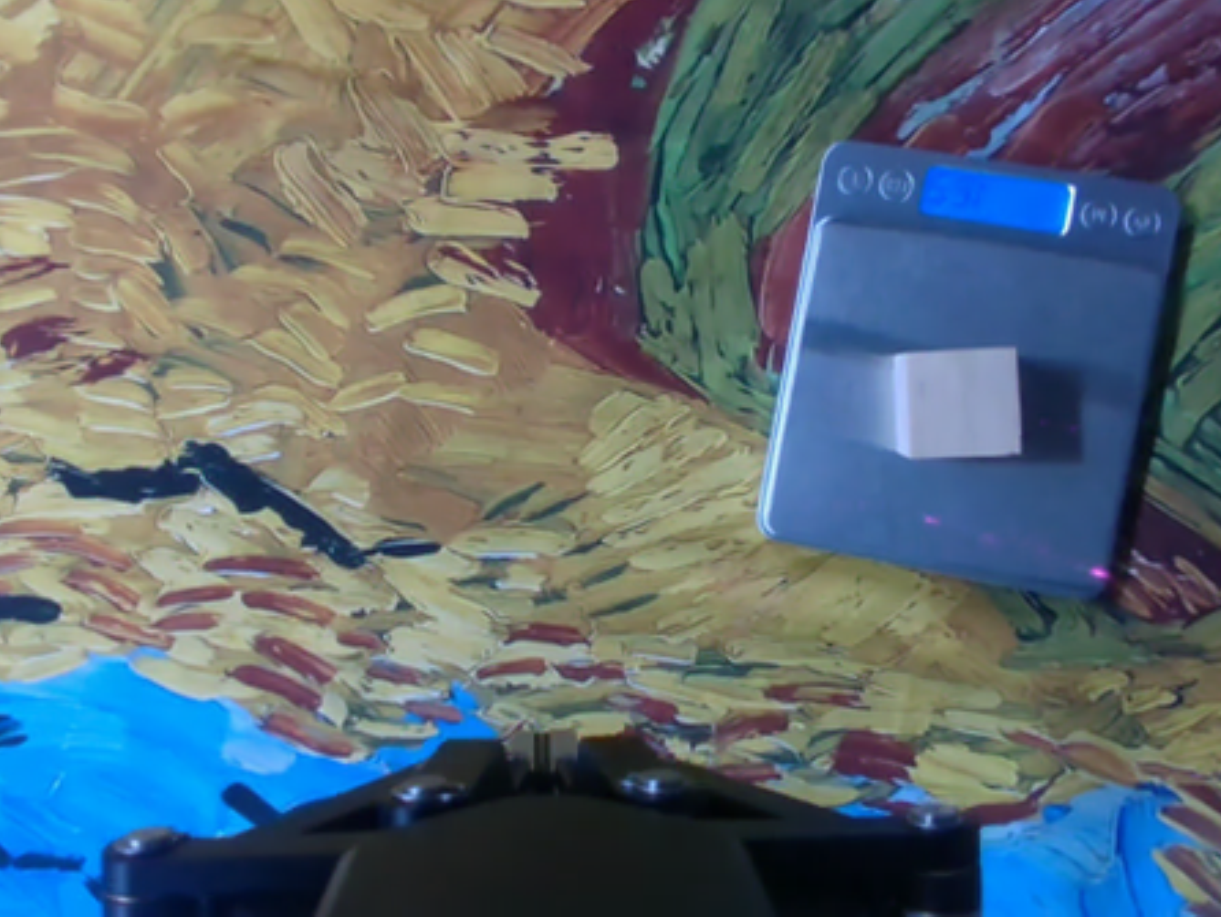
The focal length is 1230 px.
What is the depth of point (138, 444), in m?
0.428
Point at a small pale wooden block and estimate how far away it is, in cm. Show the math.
Position in the image: (954, 387)
Endpoints: (895, 406), (1018, 401)
Size in pixels = √((1018 - 895)² + (406 - 401)²) = 123 px
Physical size ≈ 3.3 cm
Depth = focal length · physical size / size in pixels = 1230 · 3.3 / 123 = 33.0 cm
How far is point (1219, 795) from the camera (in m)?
0.379
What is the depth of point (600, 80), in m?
0.402
